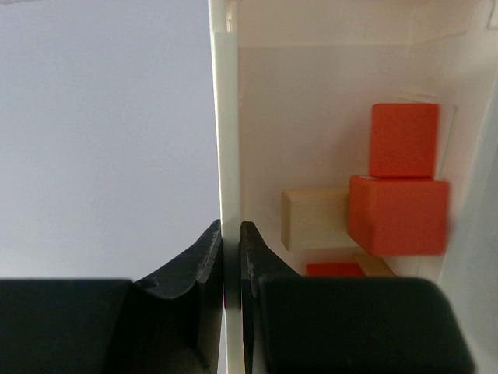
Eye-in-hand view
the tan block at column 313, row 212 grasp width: 39mm.
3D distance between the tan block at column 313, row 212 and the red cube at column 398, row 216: 45mm.
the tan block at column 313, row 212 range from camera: 180mm.
